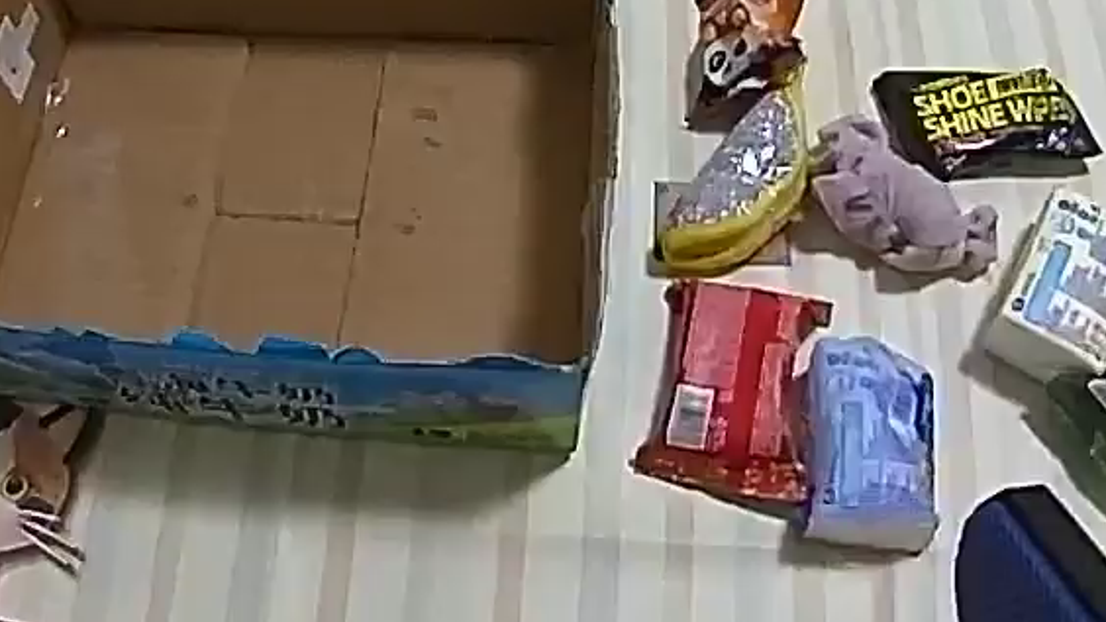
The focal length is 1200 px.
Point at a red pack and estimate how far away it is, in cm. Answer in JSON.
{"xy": [726, 387], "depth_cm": 54.9}
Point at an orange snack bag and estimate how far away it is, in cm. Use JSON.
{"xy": [752, 18], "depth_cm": 64.8}
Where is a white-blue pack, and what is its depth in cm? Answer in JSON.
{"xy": [1065, 285], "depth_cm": 54.9}
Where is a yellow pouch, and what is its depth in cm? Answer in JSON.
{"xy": [732, 185], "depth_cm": 60.0}
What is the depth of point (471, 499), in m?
0.552
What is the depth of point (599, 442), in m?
0.565
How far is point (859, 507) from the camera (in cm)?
50.3
